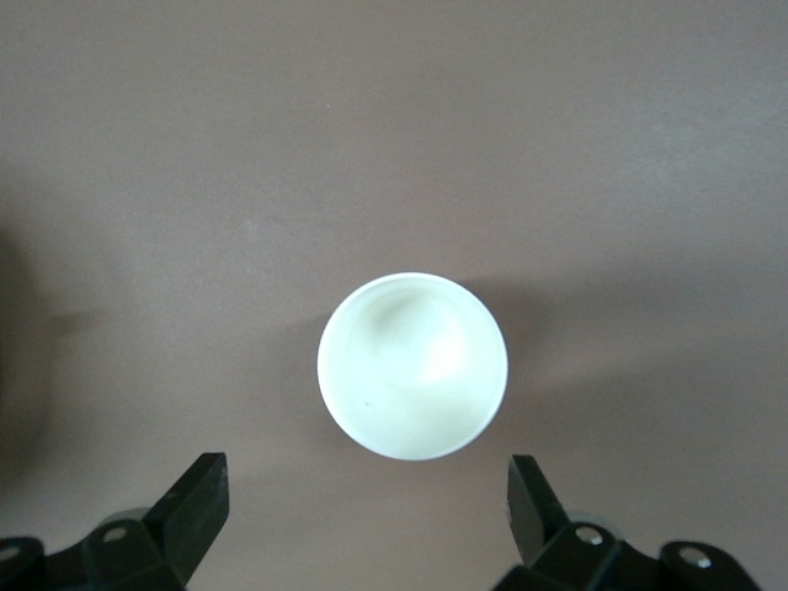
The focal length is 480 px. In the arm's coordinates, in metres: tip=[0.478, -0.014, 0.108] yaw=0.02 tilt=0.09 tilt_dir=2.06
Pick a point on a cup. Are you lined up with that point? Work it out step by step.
Cup: pixel (414, 366)
Going straight down, the gripper lands at: (375, 453)
Error right in the picture ≈ 0.015 m
Error up in the picture ≈ 0.023 m
Picture right, in the arm's axes = (cos(yaw), sin(yaw)) = (cos(0.02), sin(0.02)) = (1.000, 0.020)
Picture up, in the arm's axes = (-sin(yaw), cos(yaw)) = (-0.020, 1.000)
Move = error right × picture right + error up × picture up = 0.015 × (1.000, 0.020) + 0.023 × (-0.020, 1.000) = (0.015, 0.023) m
Goal = tip + move = (0.478, -0.014) + (0.015, 0.023) = (0.493, 0.009) m
Length of the move = √(0.015² + 0.023²) = 0.027 m
Lined up (within 0.02 m)? 0.027 ≥ 0.02, so no
